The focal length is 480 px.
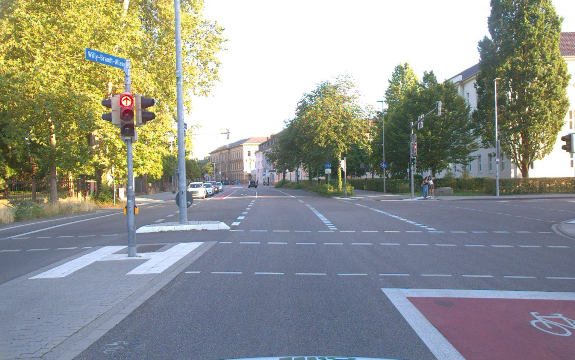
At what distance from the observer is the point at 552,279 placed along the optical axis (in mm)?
7845

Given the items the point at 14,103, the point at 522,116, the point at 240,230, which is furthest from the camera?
the point at 522,116

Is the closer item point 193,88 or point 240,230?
point 240,230

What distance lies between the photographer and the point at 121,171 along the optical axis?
3715 centimetres

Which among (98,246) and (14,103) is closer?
(98,246)

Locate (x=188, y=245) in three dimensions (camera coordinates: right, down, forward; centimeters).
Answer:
(-245, 155, 1141)

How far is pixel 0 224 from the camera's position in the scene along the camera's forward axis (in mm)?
19582

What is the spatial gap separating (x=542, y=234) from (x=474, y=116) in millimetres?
32413

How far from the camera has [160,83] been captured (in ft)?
127

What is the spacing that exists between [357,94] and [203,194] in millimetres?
17928

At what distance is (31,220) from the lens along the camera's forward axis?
71.6ft

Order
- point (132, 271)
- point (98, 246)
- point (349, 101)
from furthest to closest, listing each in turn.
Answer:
1. point (349, 101)
2. point (98, 246)
3. point (132, 271)

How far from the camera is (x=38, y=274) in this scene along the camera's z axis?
8540 mm

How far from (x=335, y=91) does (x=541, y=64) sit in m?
16.6

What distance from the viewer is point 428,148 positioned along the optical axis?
1780 inches

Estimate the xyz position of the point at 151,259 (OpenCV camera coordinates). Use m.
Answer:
(-2.80, 1.55, 9.59)

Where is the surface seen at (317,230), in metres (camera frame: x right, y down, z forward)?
(0.79, 1.59, 15.21)

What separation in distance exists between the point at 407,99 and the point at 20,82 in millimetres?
33044

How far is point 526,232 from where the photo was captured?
14.8 metres

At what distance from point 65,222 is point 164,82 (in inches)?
784

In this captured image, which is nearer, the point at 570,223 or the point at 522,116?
the point at 570,223

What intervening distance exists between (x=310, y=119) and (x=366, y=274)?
36.0 metres

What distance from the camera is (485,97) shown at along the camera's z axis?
138 feet
